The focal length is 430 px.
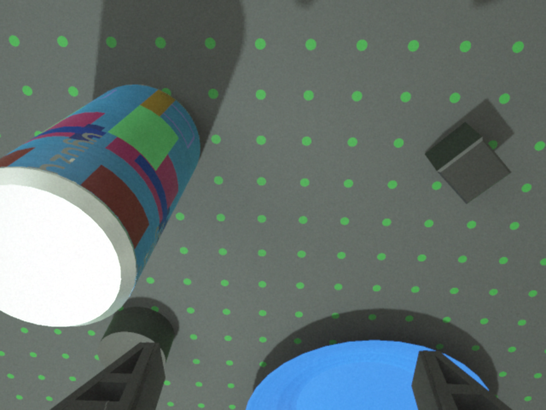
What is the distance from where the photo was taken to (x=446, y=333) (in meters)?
0.313

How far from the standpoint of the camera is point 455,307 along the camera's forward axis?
0.986 ft

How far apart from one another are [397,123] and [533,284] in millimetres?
153

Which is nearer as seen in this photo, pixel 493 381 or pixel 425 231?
pixel 425 231

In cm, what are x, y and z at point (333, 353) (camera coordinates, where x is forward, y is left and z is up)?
(30.4, -4.3, -10.5)

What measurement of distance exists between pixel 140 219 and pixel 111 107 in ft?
0.224

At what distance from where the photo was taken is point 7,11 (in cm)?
22.2

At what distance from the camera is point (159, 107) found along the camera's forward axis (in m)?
0.215

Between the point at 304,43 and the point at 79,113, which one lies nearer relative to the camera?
the point at 79,113

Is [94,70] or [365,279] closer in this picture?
[94,70]

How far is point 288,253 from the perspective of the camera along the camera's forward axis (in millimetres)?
286

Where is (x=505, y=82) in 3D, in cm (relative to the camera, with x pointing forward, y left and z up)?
(22.7, -12.3, 6.5)

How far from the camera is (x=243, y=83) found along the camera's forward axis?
23.4 cm

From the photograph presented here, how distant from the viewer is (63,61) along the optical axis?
23.3cm

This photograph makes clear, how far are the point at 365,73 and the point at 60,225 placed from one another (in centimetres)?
16.7

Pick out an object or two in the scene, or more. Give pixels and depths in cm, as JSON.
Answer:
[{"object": "can", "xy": [91, 205], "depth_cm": 13.6}, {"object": "cap", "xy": [135, 331], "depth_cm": 29.3}, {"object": "block", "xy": [467, 162], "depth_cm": 22.1}]

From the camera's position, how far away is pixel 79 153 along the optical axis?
149mm

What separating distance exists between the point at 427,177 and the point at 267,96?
106 millimetres
